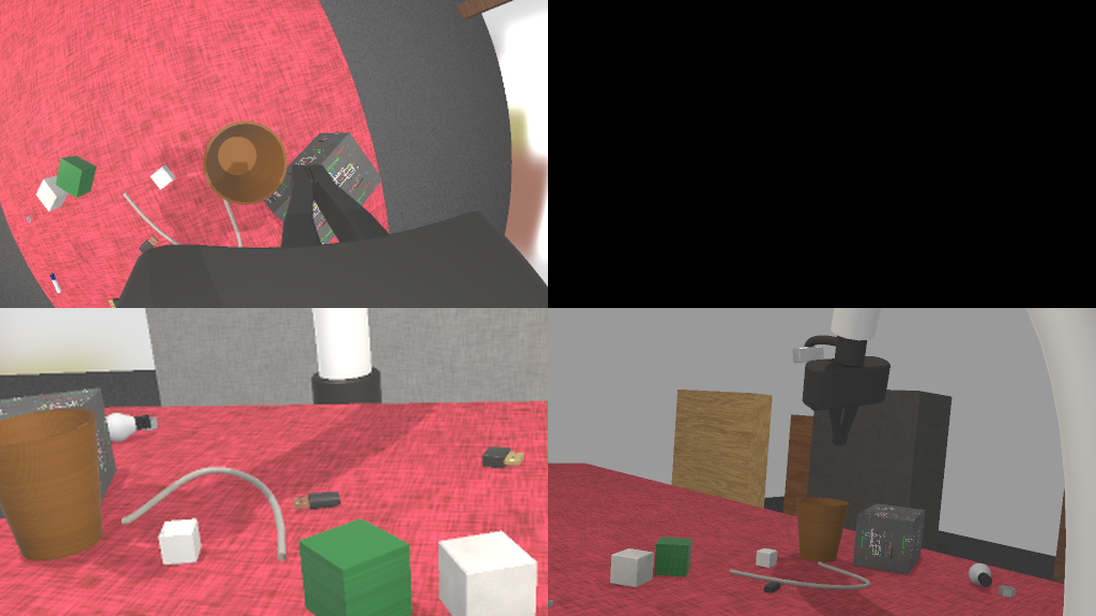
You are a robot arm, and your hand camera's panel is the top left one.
Question: Work out where to send the fingers, relative to themselves, to reach the plug at column 148, row 244.
Answer: Left by 19.1 centimetres, then down by 18.0 centimetres, then forward by 8.4 centimetres

Question: What forward distance along the approach axis separates the fingertips from the box at column 341, row 170?
Answer: 10.4 centimetres

Question: How far forward of the tool tip is the block at column 75, row 175, along the tool axis?
Answer: 7.7 centimetres

Question: How much lateral travel brings the tool tip in line with the cup?
Answer: Left by 4.6 centimetres

